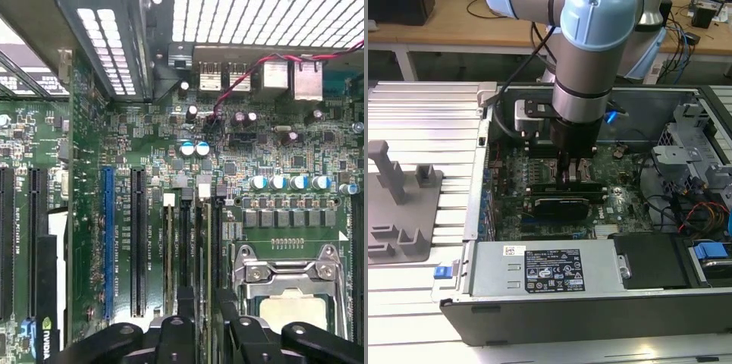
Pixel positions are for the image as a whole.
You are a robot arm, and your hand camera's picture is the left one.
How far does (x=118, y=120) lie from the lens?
19.2cm

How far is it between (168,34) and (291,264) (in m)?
0.152

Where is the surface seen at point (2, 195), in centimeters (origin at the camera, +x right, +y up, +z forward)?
(-10.6, -0.8, 17.7)

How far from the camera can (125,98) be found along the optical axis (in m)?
0.186

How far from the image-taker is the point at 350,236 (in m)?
0.196

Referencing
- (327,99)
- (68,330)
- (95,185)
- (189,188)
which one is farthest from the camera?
(327,99)

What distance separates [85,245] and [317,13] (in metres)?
0.145

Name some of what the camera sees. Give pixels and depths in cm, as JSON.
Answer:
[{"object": "processor socket", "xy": [290, 291], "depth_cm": 18.6}]

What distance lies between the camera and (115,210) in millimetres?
189

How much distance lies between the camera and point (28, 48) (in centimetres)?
12.7

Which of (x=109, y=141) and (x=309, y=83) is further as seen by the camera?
(x=109, y=141)

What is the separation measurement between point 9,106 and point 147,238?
0.120 meters

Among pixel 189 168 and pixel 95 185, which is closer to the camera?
pixel 95 185

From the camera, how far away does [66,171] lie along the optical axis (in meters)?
0.124

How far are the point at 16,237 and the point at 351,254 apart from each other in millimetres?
215

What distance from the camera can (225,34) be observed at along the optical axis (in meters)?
0.149

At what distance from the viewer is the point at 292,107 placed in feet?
0.600

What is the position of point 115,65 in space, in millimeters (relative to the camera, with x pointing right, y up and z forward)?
(-30, 53, 138)
